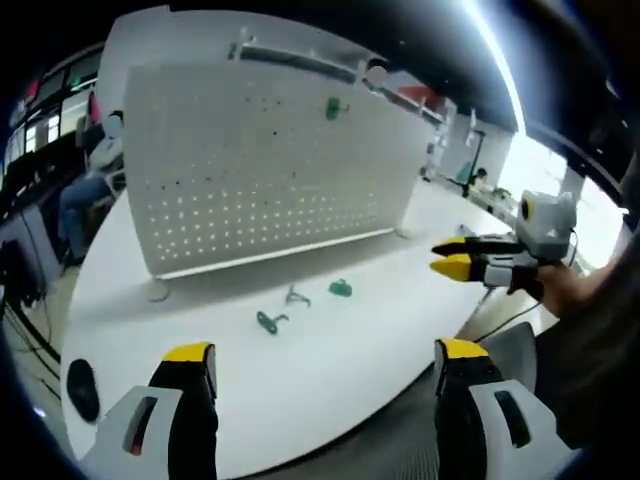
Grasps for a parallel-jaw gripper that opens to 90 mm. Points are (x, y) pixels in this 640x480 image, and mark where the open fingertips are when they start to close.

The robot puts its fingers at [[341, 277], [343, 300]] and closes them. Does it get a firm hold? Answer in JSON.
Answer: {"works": true}

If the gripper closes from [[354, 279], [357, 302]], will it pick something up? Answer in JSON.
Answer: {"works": false, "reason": "misses"}

